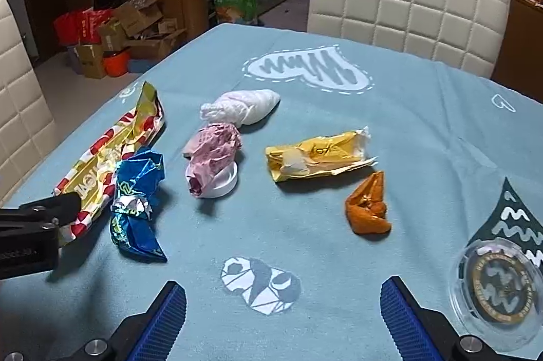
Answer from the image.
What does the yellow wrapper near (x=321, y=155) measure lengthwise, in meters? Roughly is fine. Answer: Looks like 0.08 m.
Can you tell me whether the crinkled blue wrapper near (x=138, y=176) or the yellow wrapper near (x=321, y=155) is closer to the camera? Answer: The crinkled blue wrapper is nearer the lens.
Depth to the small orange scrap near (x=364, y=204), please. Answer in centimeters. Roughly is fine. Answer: Somewhere near 23 cm.
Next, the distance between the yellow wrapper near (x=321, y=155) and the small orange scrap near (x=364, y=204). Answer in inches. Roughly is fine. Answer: Looks like 2 in.
